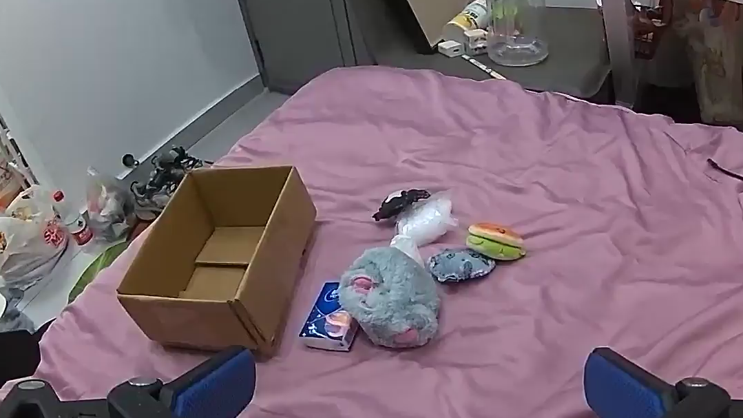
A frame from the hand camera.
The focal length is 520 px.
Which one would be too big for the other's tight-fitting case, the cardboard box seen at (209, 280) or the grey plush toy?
the cardboard box
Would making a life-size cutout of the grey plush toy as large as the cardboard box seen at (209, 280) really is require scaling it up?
yes
